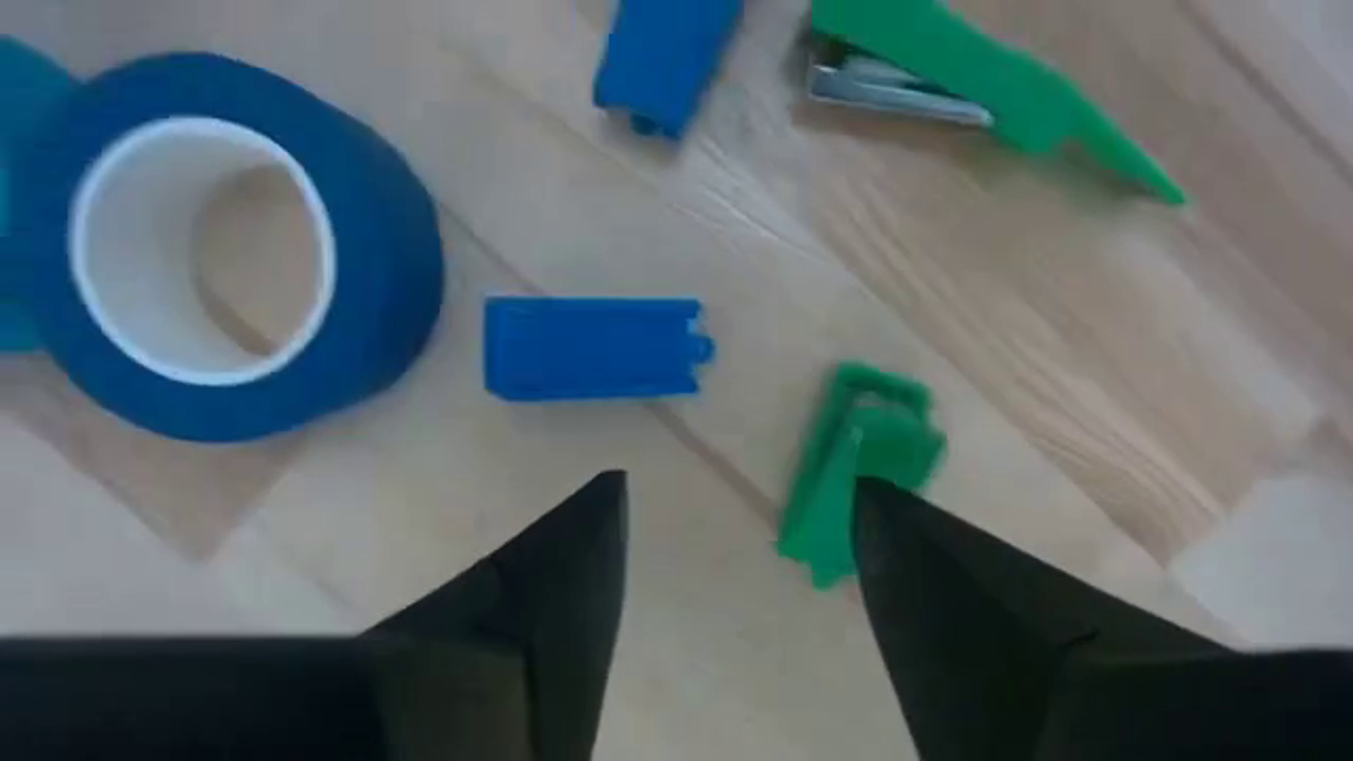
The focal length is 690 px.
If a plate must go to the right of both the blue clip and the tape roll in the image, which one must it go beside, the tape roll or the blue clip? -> the blue clip
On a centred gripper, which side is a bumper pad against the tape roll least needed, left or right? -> right
